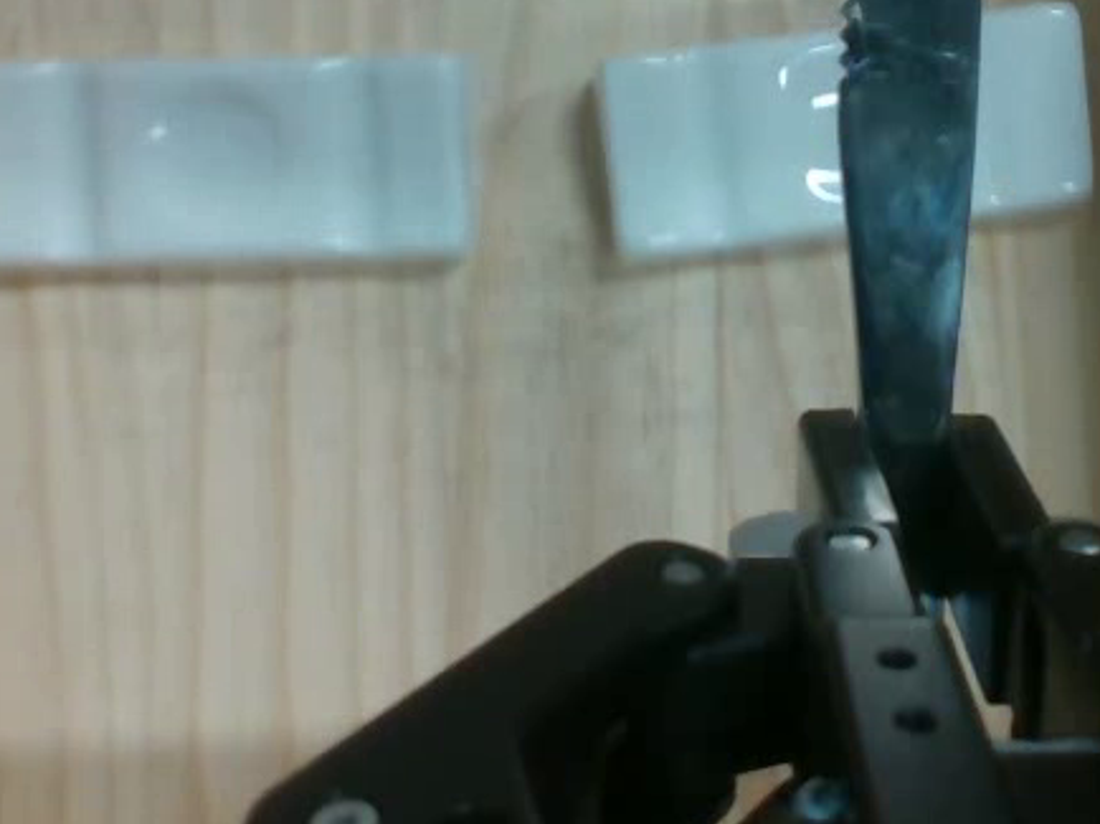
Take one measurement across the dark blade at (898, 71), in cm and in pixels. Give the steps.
Physical size: about 1.4 cm
Edge pixels: (846, 68), (975, 76)
Size in the image = sqrt((975 - 846)^2 + (76 - 68)^2) = 129 px
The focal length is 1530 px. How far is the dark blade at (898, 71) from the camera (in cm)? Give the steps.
Depth = focal length * physical size / size in the image = 1530 * 1.4 / 129 = 16.6 cm
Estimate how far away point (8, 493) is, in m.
0.340
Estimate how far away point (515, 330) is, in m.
0.344
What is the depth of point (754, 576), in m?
0.142
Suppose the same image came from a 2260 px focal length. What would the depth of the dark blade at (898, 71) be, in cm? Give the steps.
Depth = focal length * physical size / size in the image = 2260 * 1.4 / 129 = 24.5 cm
